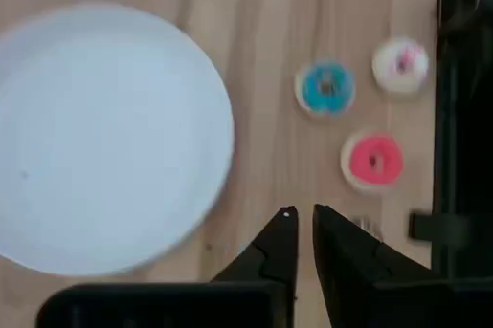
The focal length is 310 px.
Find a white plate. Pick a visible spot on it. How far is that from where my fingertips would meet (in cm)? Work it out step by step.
Where the fingertips would meet: pixel (302, 213), depth ≈ 11.0 cm
White plate: pixel (100, 117), depth ≈ 23.5 cm
Ahead = object depth - fingertip depth = 23.5 - 11.0 = 12.5 cm
Right of the fingertips ≈ -14.2 cm
Down from the fingertips ≈ -5.1 cm
Distance = √(ahead² + right² + down²) = √(12.5² + (-14.2)² + (-5.1)²) = 19.6 cm
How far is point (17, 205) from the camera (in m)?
0.21
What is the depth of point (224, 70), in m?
0.26
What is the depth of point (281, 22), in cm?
27.6
